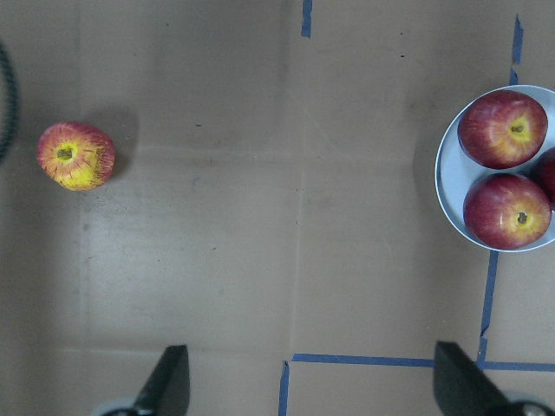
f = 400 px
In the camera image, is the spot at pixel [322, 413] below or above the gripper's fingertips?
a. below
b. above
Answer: a.
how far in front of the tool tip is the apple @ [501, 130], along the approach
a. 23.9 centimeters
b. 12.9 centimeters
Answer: a.
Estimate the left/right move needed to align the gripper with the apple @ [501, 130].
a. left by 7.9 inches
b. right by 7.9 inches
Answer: b.
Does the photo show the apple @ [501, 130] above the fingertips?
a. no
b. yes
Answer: b.
